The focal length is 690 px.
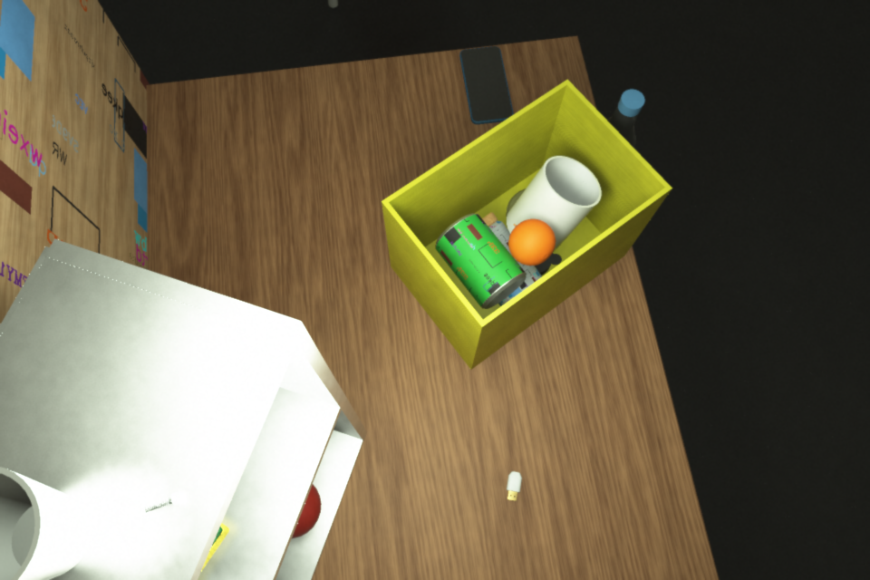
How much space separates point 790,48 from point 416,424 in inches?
66.14

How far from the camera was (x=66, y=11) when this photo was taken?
88.3 centimetres

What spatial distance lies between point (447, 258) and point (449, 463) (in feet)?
0.94

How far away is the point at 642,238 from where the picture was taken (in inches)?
69.40

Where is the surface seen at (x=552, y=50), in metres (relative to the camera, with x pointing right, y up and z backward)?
(0.202, 0.414, -1.192)

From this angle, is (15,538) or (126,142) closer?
(15,538)

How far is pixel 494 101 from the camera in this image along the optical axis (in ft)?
3.76

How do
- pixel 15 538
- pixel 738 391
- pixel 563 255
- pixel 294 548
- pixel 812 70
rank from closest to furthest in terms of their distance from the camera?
1. pixel 15 538
2. pixel 294 548
3. pixel 563 255
4. pixel 738 391
5. pixel 812 70

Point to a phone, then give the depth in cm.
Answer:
[486,85], 115.7 cm

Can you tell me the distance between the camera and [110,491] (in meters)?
0.43

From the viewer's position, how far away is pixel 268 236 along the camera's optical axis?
1070 millimetres

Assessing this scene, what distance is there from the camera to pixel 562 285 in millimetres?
914

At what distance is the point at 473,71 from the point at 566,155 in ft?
0.85

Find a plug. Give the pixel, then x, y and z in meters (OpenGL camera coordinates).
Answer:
(514, 485), at (0.108, -0.266, -0.939)

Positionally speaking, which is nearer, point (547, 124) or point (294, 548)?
point (294, 548)

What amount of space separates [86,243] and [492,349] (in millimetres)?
544

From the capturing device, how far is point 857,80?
1930 millimetres

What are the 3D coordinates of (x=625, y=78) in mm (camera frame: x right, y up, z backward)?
(532, 590, -1926)

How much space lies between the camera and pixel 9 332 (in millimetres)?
464
